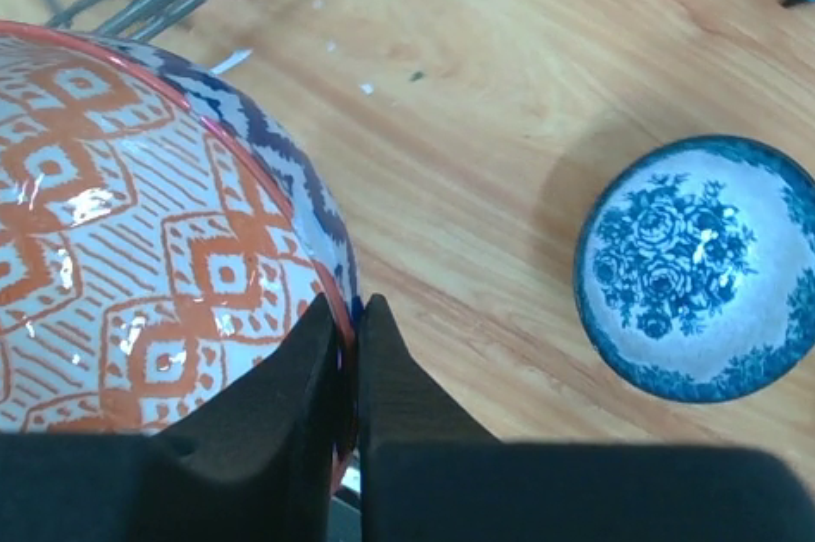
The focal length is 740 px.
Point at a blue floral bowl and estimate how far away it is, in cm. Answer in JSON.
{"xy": [709, 265], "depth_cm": 36.6}
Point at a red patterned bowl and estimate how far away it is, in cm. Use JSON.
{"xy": [74, 271], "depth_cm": 18.5}
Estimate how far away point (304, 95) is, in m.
0.361
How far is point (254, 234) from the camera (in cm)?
17.2
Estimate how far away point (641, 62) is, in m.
0.365
